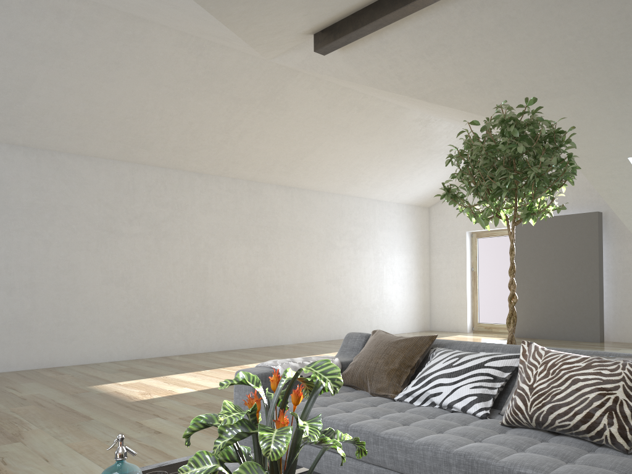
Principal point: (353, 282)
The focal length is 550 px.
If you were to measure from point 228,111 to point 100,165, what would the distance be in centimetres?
191

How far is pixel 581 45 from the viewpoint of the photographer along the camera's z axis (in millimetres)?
5073

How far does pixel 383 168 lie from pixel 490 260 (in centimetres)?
320

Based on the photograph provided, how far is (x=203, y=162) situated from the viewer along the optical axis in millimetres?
8182

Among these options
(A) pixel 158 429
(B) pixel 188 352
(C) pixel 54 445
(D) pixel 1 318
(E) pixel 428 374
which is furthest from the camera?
(B) pixel 188 352

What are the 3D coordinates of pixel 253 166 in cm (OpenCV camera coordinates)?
(-158, -184, 868)

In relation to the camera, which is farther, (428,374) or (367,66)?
(367,66)

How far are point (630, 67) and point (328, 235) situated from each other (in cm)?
606

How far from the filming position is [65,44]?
217 inches

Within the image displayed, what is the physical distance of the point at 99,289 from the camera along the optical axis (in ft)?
24.2

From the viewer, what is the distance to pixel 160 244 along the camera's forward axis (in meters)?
7.99

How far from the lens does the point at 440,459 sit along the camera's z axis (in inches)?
76.6

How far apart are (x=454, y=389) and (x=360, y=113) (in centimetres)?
634

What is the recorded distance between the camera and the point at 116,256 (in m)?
7.55

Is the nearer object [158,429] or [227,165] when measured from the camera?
[158,429]

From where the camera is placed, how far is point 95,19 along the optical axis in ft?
17.5

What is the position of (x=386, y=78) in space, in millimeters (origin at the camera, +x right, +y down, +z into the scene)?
(374, -2331, 6249)

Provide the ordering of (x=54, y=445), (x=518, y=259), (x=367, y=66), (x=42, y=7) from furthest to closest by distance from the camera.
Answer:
1. (x=518, y=259)
2. (x=367, y=66)
3. (x=42, y=7)
4. (x=54, y=445)

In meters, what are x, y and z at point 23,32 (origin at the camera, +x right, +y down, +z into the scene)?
(-3.17, -2.40, 5.25)

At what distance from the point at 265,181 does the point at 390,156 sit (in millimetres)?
2220

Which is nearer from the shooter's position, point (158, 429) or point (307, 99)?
point (158, 429)

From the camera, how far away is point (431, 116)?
8683 mm

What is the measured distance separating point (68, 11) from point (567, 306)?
8477mm
